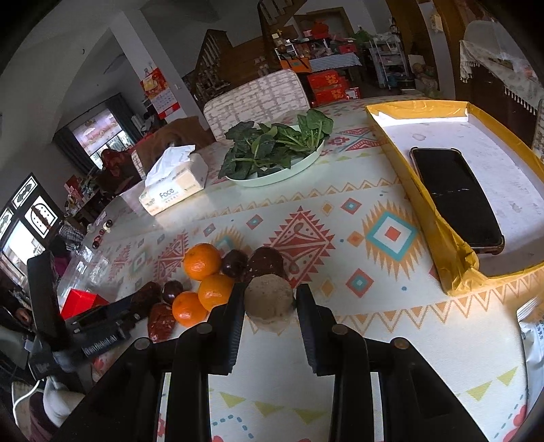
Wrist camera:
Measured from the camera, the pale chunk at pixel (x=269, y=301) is 10.4 centimeters away.
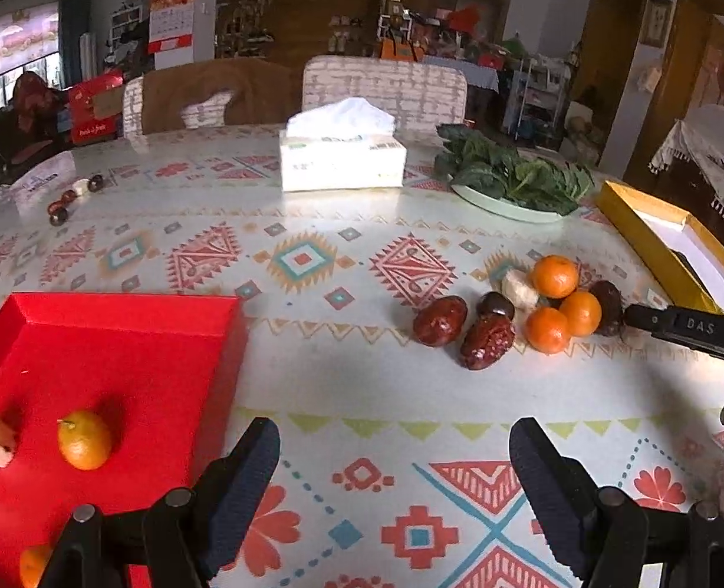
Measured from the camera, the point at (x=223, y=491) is 7.3 centimeters away.
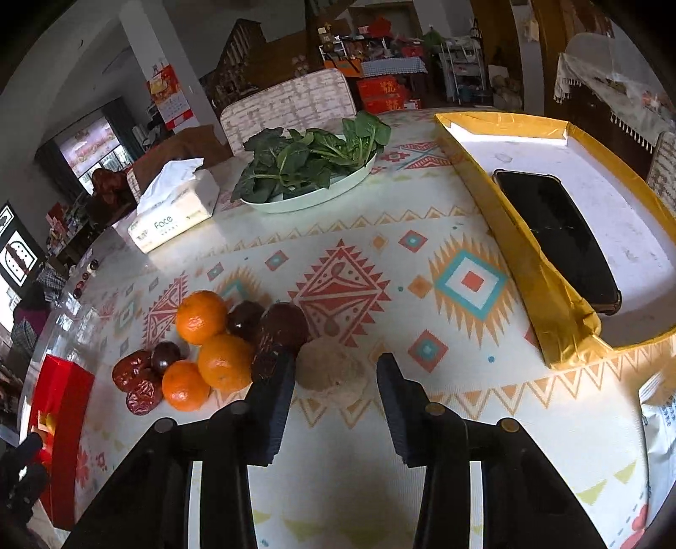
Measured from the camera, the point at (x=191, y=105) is 172.3 centimeters away.
